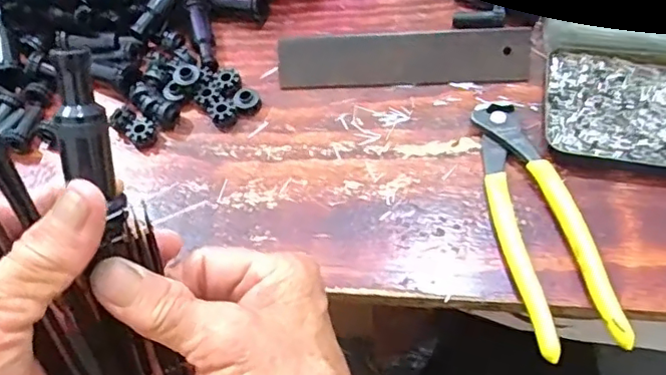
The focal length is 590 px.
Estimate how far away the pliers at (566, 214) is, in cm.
34.2
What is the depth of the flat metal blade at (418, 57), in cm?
41.8
